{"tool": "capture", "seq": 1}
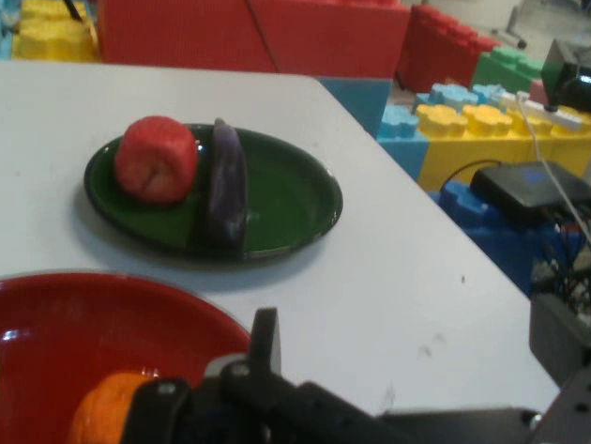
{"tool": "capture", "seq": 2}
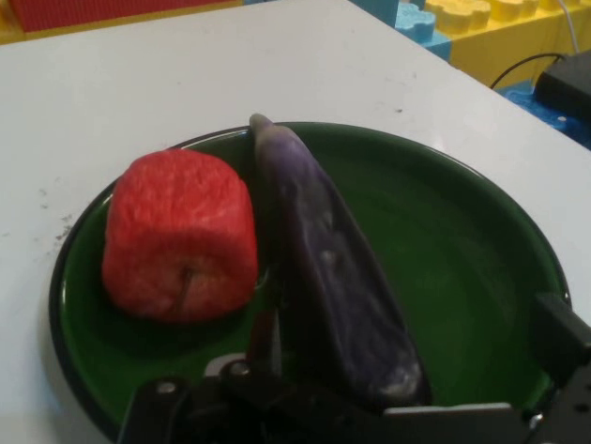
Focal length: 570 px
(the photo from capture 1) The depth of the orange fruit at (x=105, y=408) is 27 centimetres.
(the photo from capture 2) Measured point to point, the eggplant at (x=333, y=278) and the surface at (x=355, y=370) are 4 centimetres apart.
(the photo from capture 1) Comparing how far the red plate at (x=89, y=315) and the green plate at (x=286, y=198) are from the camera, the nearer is the red plate.
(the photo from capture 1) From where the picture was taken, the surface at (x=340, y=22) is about 112 centimetres away.
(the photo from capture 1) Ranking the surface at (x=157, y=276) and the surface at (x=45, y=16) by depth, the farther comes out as the surface at (x=45, y=16).
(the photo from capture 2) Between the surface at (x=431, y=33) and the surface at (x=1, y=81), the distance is 87 centimetres.
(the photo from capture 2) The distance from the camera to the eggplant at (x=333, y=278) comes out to 23 centimetres.
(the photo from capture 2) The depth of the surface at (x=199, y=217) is 23 centimetres.
